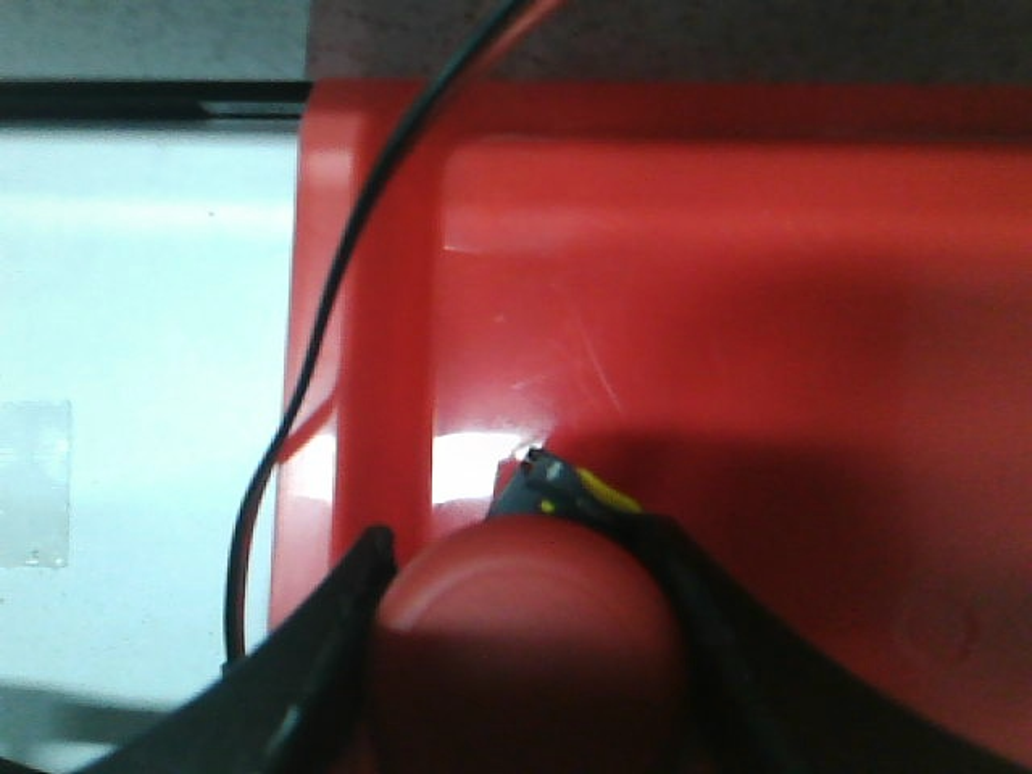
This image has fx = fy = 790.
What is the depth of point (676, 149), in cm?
18.2
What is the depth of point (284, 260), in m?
0.192
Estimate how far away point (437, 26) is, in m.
0.138
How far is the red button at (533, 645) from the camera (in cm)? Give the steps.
True size ≈ 3.2 cm
Opposite edges: (374, 645), (679, 645)
Size in the image = 679 − 374 = 305 px
Depth = focal length × true size / size in the image = 790 × 3.2 / 305 = 8.3 cm
